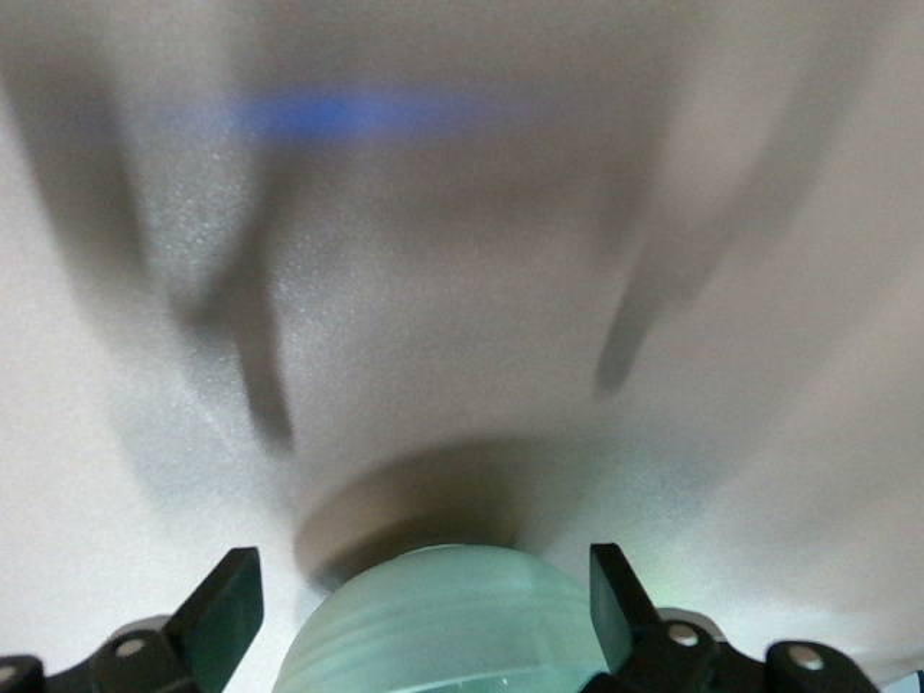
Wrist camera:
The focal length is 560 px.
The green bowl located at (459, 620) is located 0.8 in from the end effector's fingertips.
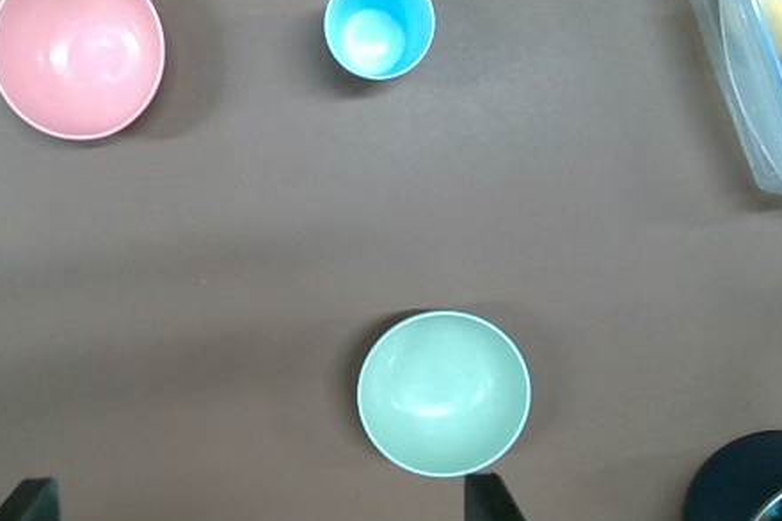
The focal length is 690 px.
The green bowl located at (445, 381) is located 17.4 in from the end effector's fingertips.
